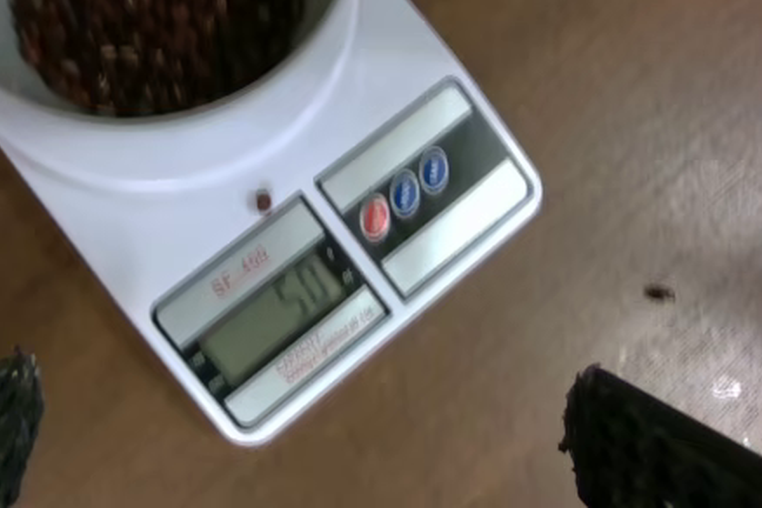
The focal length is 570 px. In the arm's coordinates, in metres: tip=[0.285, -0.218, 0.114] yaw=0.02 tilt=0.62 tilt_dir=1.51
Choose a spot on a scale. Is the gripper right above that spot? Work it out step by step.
Scale: pixel (265, 298)
Spot straight below the gripper: (293, 340)
Error right in the picture ≈ -0.010 m
Error up in the picture ≈ 0.015 m
Picture right, in the arm's axes = (cos(yaw), sin(yaw)) = (cos(0.02), sin(0.02)) = (1.000, 0.020)
Picture up, in the arm's axes = (-sin(yaw), cos(yaw)) = (-0.020, 1.000)
Move = error right · picture right + error up · picture up = -0.010 · (1.000, 0.020) + 0.015 · (-0.020, 1.000) = (-0.010, 0.015) m
Goal = tip + move = (0.285, -0.218) + (-0.010, 0.015) = (0.275, -0.203) m
Length of the move = √((-0.010)² + 0.015²) = 0.018 m
Lined up (within 0.02 m)? 0.018 < 0.02, so yes
